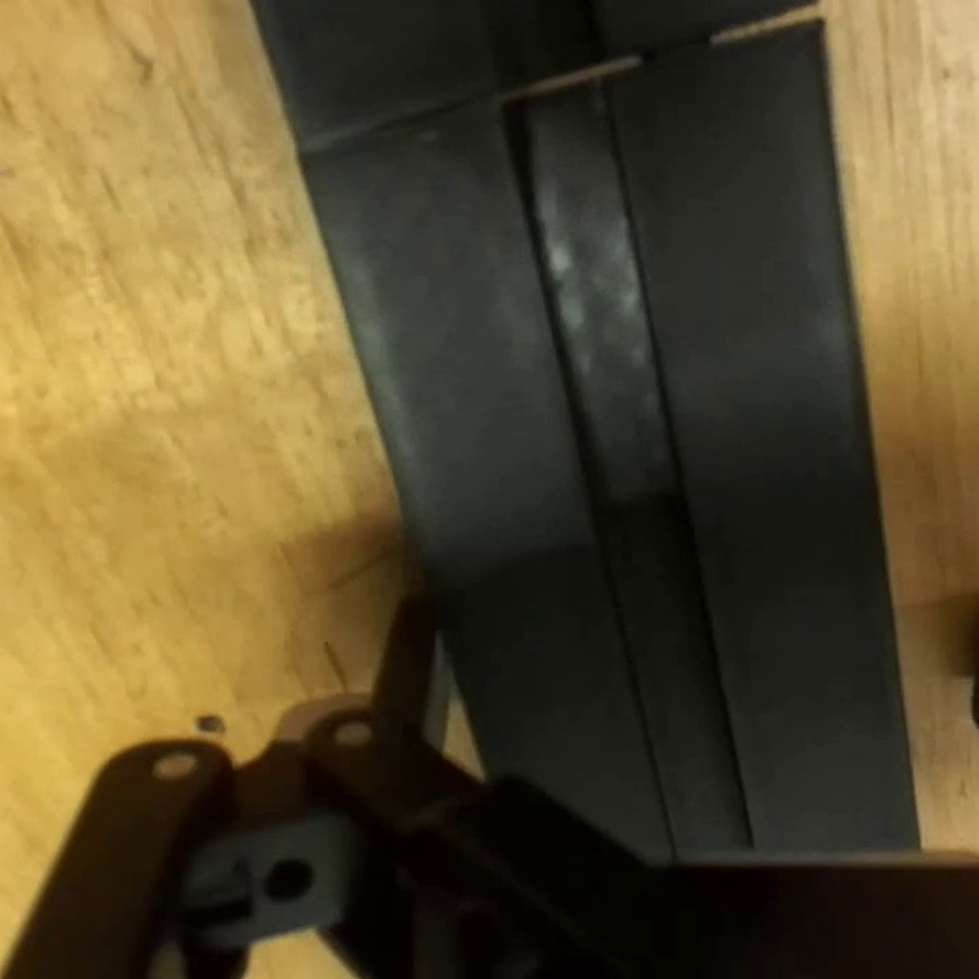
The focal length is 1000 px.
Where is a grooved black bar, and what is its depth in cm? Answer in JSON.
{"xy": [719, 110], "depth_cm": 12.6}
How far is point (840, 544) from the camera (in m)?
0.15
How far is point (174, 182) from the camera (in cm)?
13.4
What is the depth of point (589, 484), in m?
0.14
